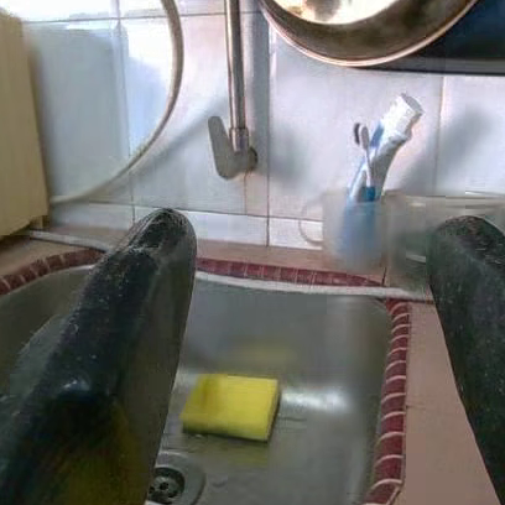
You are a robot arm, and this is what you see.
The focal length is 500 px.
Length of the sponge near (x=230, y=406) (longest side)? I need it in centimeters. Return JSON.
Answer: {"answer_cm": 9.7}
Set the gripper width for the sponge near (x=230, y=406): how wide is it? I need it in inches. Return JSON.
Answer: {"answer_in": 2.6}
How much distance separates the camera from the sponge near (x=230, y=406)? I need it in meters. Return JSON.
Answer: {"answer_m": 0.533}
